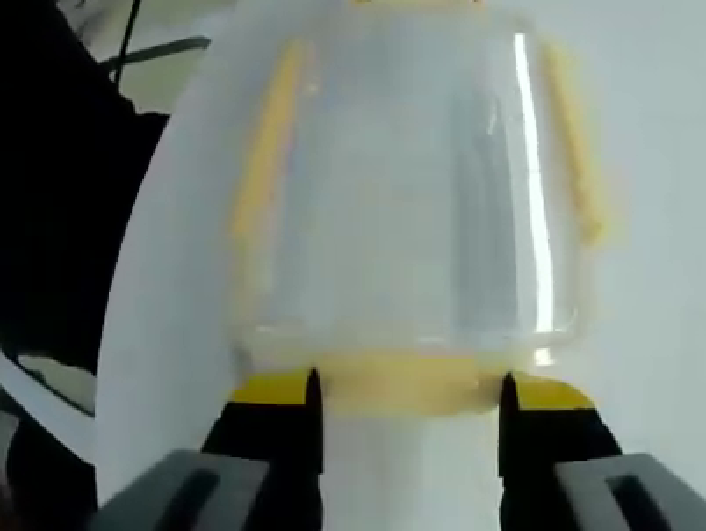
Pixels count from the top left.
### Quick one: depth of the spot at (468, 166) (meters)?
0.220 meters or so.

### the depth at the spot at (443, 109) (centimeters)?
23.5 centimeters.

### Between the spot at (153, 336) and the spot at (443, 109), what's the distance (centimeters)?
Around 25.1 centimeters, point to point.

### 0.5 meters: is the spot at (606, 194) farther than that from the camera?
No.

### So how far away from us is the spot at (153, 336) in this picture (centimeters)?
That's 21.8 centimeters.

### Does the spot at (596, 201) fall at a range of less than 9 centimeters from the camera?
No.

